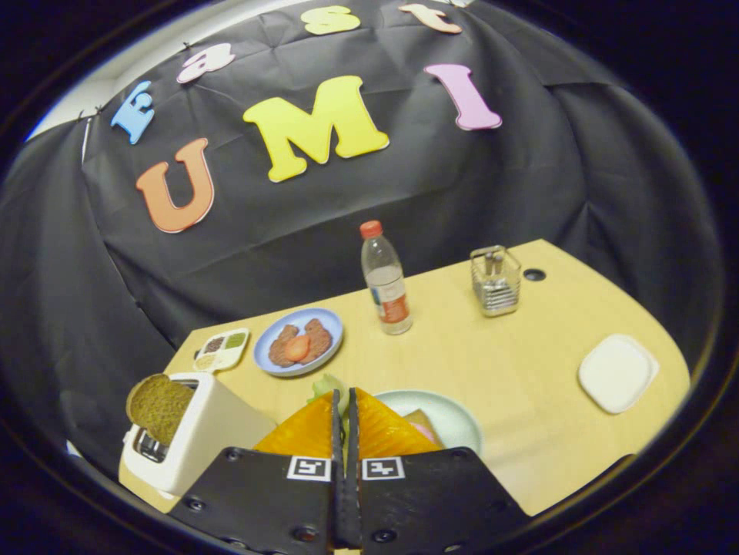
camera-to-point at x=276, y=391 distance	0.38 m
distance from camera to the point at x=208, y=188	0.61 m
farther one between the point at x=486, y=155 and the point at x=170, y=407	the point at x=486, y=155
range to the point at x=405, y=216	0.70 m
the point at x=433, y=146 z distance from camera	0.60 m
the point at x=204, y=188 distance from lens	0.60 m
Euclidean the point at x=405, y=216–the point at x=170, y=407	0.73 m
